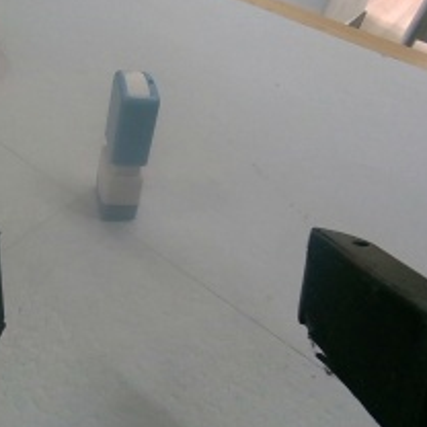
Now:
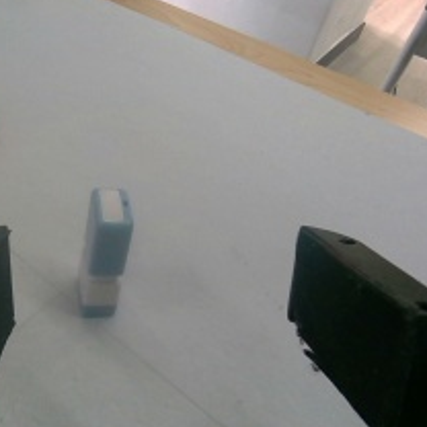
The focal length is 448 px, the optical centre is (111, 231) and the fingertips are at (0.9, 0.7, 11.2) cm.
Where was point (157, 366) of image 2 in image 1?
[181, 265]
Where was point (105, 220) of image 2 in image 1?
[130, 95]
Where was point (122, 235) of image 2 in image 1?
[147, 112]
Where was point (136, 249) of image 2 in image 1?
[157, 158]
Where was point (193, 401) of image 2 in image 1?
[221, 296]
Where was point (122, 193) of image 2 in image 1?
[146, 75]
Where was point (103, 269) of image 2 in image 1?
[126, 158]
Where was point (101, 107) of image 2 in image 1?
[114, 42]
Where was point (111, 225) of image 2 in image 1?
[136, 100]
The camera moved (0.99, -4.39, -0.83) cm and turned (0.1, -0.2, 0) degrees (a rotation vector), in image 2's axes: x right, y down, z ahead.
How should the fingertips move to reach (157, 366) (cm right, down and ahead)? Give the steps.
Match in image 1: (181, 265)
Lens distortion: small
Without the rotation = (181, 265) rotated by (-0.1, 0.2, 0) degrees = (183, 266)
Shift in y = 266 - 366 = -100 px
Pixels from centre = 266 - 231 = 35 px
Depth = (focal length * move down - pixels from centre * move ahead) / shift = (448 * (-4.39) - 35 * (-0.83)) / (-100) = (-1966.72 - (-29.05)) / (-100) = -1937.67 / (-100) = 19.4 cm
Right of the camera = (x - centre x) * depth / focal length = (157 - 111) * 19.4 / 448 = 2.0 cm
Down from the camera = (y - centre y) * depth / focal length = (366 - 231) * 19.4 / 448 = 5.8 cm
Offset = (right, down, depth) - fingertips = (2.0, 5.8, 19.4) - (0.9, 0.7, 11.2) = (1.1, 5.1, 8.2) cm
If I closed now, would that point be between the fingertips? no
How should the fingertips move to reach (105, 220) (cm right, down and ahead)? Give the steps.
Match in image 1: (130, 95)
Lens distortion: small
Without the rotation = (130, 95) rotated by (-0.1, 0.2, 0) degrees = (132, 96)
Shift in y = 96 - 220 = -124 px
Pixels from centre = 96 - 231 = -135 px
Depth = (focal length * move down - pixels from centre * move ahead) / shift = (448 * (-4.39) - (-135) * (-0.83)) / (-124) = (-1966.72 - 112.05) / (-124) = -2078.77 / (-124) = 16.8 cm
Right of the camera = (x - centre x) * depth / focal length = (105 - 111) * 16.8 / 448 = -0.2 cm
Down from the camera = (y - centre y) * depth / focal length = (220 - 231) * 16.8 / 448 = -0.4 cm
Offset = (right, down, depth) - fingertips = (-0.2, -0.4, 16.8) - (0.9, 0.7, 11.2) = (-1.1, -1.1, 5.6) cm
If I closed now, would that point be between the fingertips? no
